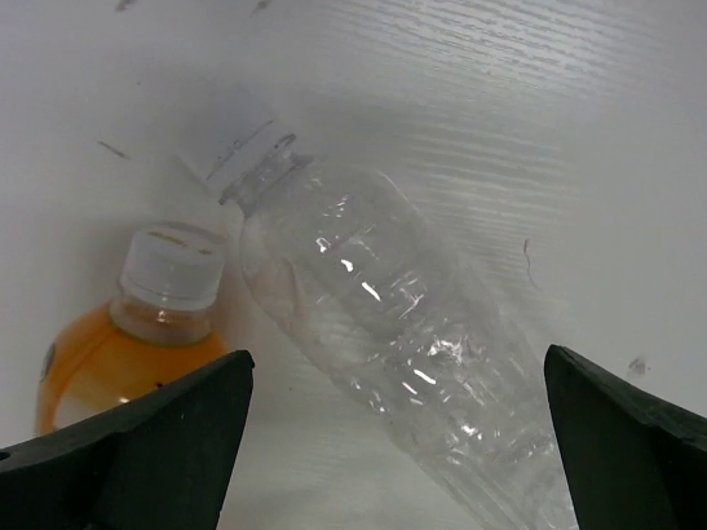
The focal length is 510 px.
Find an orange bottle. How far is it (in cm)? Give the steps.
Pixel: (150, 336)
Opposite edges: (43, 361), (222, 272)
Size in pixels = √((222 - 43)² + (361 - 272)²) = 200 px
Physical size ≈ 6.7 cm
Depth = focal length · physical size / size in pixels = 510 · 6.7 / 200 = 17.1 cm
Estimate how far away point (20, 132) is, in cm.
18.6
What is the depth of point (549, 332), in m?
0.235
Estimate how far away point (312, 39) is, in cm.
18.4
